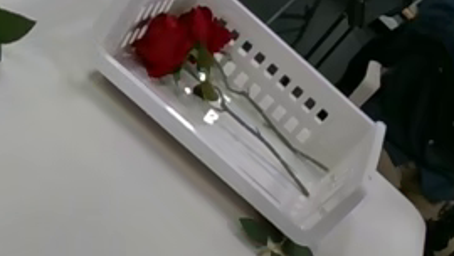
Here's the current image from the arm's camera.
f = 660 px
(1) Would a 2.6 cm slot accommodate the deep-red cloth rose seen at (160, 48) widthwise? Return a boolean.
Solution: false
